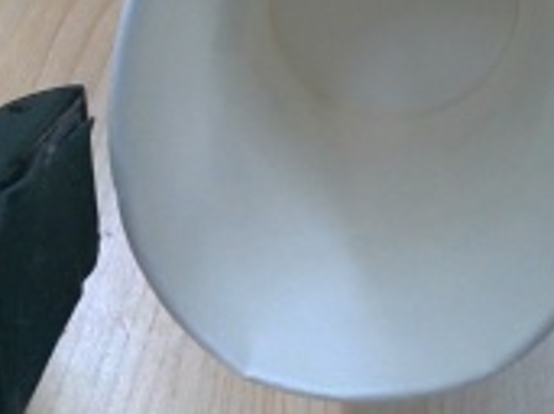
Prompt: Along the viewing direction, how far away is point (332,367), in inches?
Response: 3.5 inches

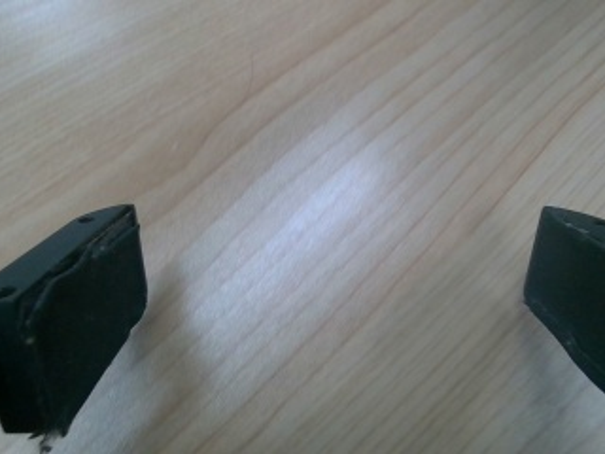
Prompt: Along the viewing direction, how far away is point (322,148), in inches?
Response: 4.8 inches

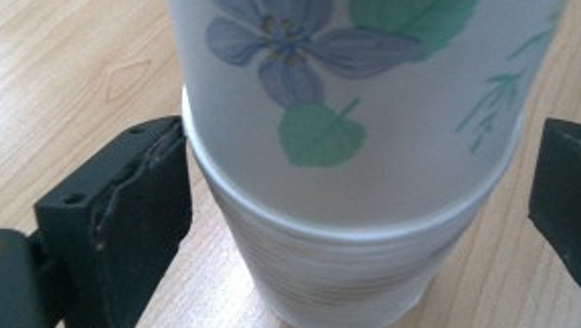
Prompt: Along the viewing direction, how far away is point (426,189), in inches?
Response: 2.6 inches

